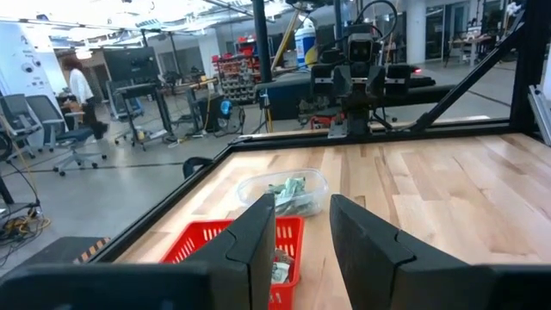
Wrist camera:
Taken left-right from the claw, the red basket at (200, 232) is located 0.105 m left.
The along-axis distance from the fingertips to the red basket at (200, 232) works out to 0.190 m.
